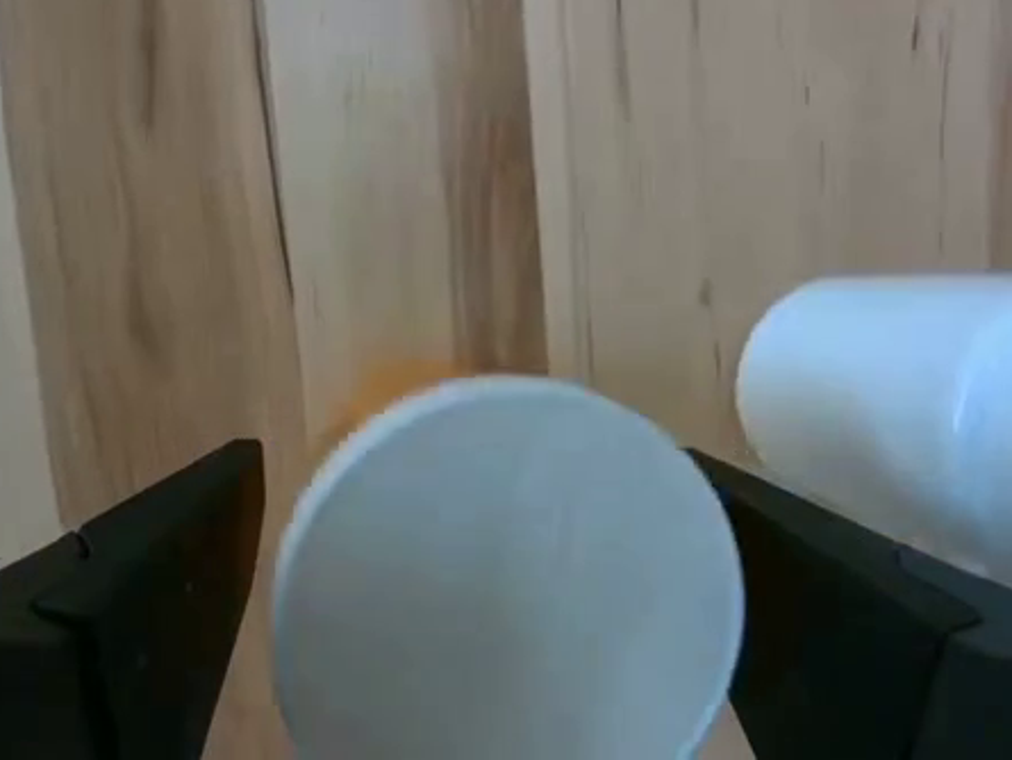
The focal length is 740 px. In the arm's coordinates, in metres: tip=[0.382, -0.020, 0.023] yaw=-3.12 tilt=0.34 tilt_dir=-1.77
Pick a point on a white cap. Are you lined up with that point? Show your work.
White cap: pixel (506, 560)
Going straight down, the gripper lands at: (476, 485)
Error right in the picture: about -0.004 m
Error up in the picture: about 0.002 m
Picture right, in the arm's axes = (cos(yaw), sin(yaw)) = (cos(-3.12), sin(-3.12)) = (-1.000, -0.022)
Picture up, in the arm's axes = (-sin(yaw), cos(yaw)) = (0.022, -1.000)
Move = error right * picture right + error up * picture up = -0.004 * (-1.000, -0.022) + 0.002 * (0.022, -1.000) = (0.004, -0.002) m
Target = tip + move = (0.382, -0.020) + (0.004, -0.002) = (0.386, -0.022) m
Distance to move = sqrt(0.004^2 + (-0.002)^2) = 0.004 m
Lined up (within 0.02 m)? 0.004 < 0.02, so yes
